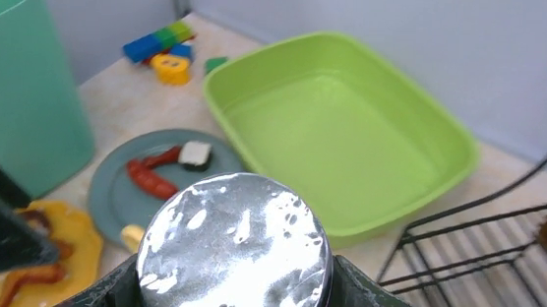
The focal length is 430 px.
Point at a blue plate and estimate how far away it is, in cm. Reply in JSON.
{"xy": [121, 206], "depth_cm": 59.1}
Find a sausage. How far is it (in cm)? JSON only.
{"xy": [153, 185], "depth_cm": 58.2}
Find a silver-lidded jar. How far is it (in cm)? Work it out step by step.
Location: (234, 254)
Endpoints: (138, 273), (331, 273)
Size in pixels = 331 - 138 = 193 px
Physical size ~ 5.6 cm
Distance from the camera = focal length * physical size / size in pixels = 430 * 5.6 / 193 = 12.5 cm
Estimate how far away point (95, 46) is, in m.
0.812
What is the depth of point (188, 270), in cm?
12.5
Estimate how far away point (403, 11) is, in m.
0.642
